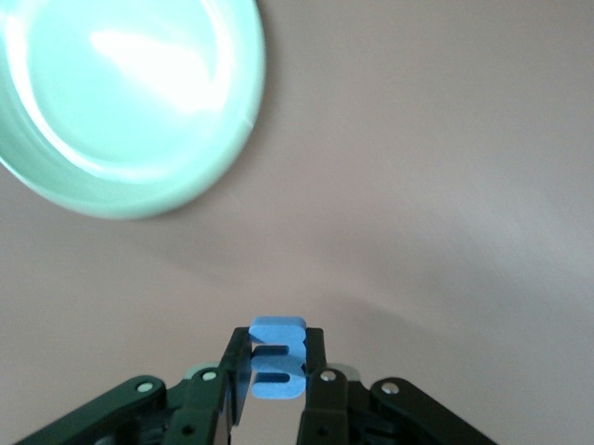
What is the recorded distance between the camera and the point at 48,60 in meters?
0.244

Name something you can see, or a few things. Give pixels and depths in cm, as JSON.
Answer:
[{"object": "blue m-like letter", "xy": [277, 370], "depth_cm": 15.1}]

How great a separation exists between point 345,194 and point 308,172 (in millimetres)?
30

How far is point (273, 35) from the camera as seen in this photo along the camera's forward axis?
0.785 ft

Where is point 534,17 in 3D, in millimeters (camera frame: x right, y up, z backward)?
(152, 136, -231)

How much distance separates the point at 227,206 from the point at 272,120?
68 mm

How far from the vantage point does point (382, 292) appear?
26.6 cm

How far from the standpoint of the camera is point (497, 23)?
0.764 feet

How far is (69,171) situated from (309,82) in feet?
0.581

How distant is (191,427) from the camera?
0.086 metres

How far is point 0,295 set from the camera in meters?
0.280

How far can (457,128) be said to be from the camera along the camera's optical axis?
245 millimetres

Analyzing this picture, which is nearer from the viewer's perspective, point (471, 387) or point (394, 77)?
point (394, 77)

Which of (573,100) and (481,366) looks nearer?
(573,100)

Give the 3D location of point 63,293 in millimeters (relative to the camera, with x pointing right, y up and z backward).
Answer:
(-184, -52, -277)

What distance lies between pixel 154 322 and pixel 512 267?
0.272 metres

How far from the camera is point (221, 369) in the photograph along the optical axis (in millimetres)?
122

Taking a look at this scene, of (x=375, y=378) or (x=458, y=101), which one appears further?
(x=375, y=378)
